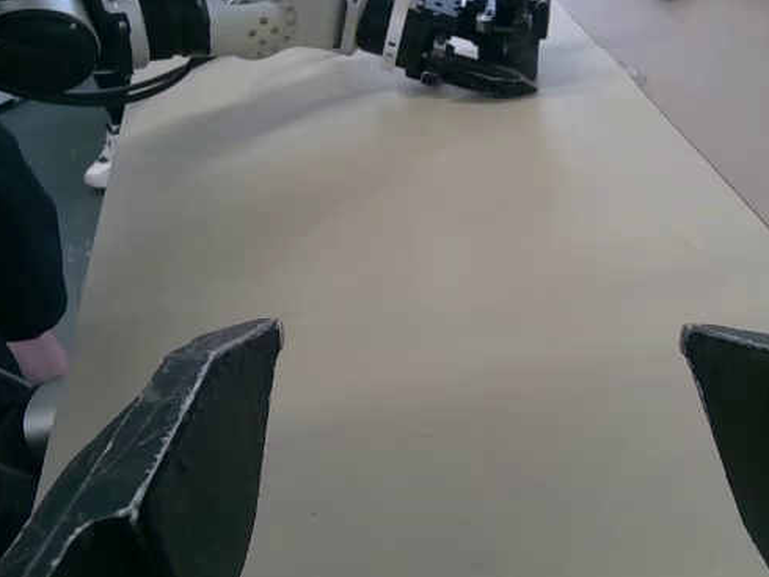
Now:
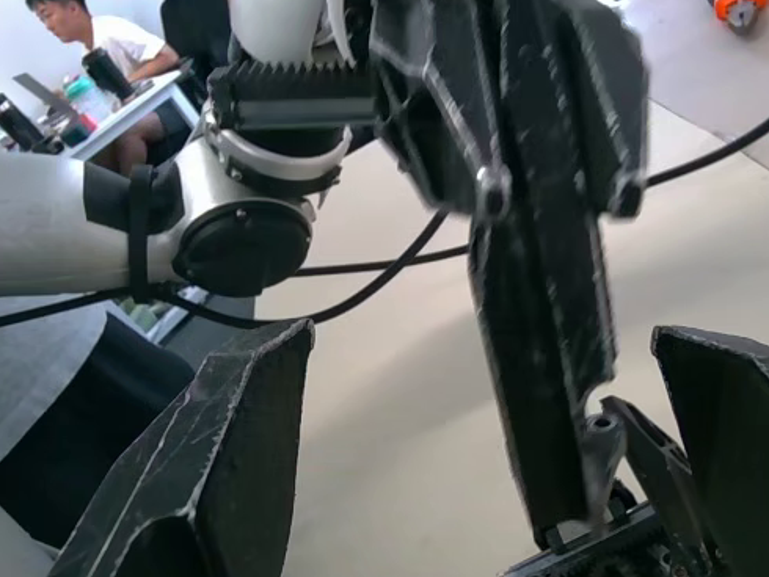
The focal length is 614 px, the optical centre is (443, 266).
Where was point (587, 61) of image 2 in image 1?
moved
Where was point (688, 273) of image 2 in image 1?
[568, 161]
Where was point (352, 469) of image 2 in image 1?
[220, 245]
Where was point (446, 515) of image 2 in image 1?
[310, 296]
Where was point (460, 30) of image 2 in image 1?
moved
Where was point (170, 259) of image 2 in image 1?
moved
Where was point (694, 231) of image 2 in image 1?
[582, 131]
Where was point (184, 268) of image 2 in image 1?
moved
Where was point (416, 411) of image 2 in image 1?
[296, 211]
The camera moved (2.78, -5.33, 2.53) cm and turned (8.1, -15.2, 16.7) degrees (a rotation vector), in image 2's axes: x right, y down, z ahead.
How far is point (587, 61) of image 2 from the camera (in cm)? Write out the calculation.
Match in image 1: it moved, so can't triangulate
Estimated depth ≈ 8.6 cm
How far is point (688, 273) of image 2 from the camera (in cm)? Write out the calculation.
Match in image 1: (568, 161)
Lens distortion: small
Corrected for the turn = (568, 161) rotated by (-8.1, 15.2, -16.7) degrees = (719, 185)
Parallax in y = 185 − 273 = -88 px
Pixels from centre = 185 − 266 = -81 px
Depth = (focal length × move down − pixels from centre × move ahead) / parallax = (614 × (-5.33) − (-81) × 2.53) / (-88) = (-3272.62 − (-204.93)) / (-88) = -3067.69 / (-88) = 34.9 cm
